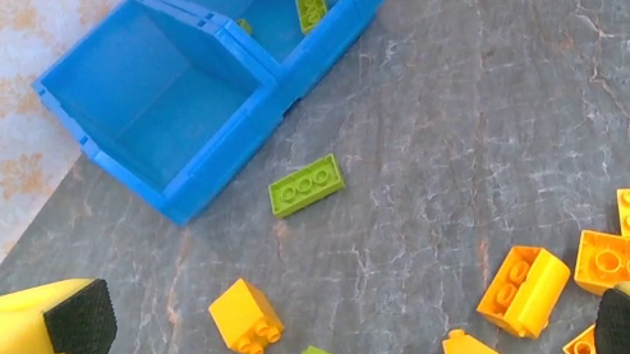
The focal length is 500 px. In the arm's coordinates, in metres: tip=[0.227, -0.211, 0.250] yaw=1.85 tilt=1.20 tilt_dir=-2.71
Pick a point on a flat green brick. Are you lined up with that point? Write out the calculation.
Flat green brick: pixel (304, 185)
Where the gripper would land if lowered straight down: below the picture
Offset right in the picture: about -0.140 m
Offset up in the picture: about 0.204 m
Picture right, in the arm's axes = (cos(yaw), sin(yaw)) = (cos(1.85), sin(1.85)) = (-0.276, 0.961)
Picture up, in the arm's axes = (-sin(yaw), cos(yaw)) = (-0.961, -0.276)
Move = offset right * picture right + offset up * picture up = -0.140 * (-0.276, 0.961) + 0.204 * (-0.961, -0.276) = (-0.157, -0.191) m
Target = tip + move = (0.227, -0.211) + (-0.157, -0.191) = (0.070, -0.402) m
Length of the move = sqrt((-0.157)^2 + (-0.191)^2) = 0.247 m
Lined up (within 0.02 m)? 0.247 >= 0.02, so no
